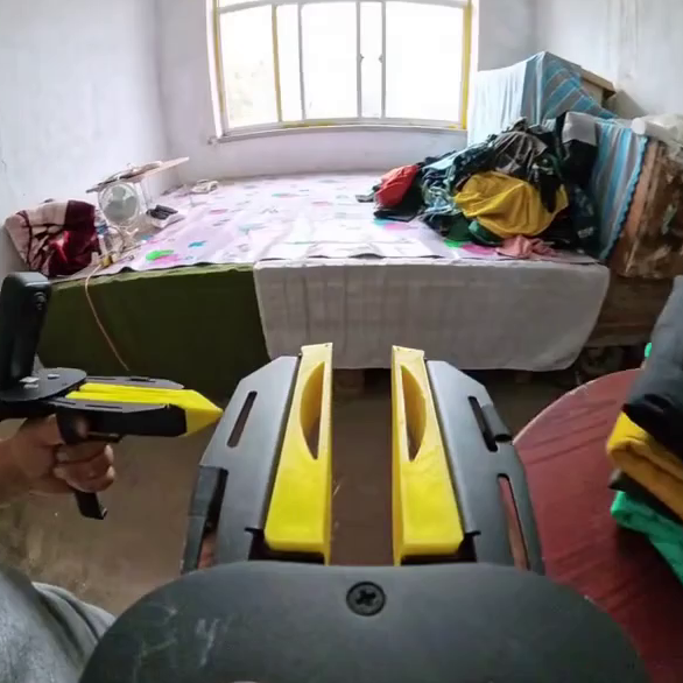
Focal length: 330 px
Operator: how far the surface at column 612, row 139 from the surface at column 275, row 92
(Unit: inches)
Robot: ~129.6in
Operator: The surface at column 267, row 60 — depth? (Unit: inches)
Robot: About 108.7in from the camera.
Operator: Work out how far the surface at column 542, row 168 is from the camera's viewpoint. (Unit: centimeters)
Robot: About 129.6cm from the camera.
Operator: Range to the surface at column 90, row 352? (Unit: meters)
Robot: Around 1.601m.
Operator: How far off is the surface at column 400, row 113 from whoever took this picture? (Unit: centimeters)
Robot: Roughly 294.5cm.
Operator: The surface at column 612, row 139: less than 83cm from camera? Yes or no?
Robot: no
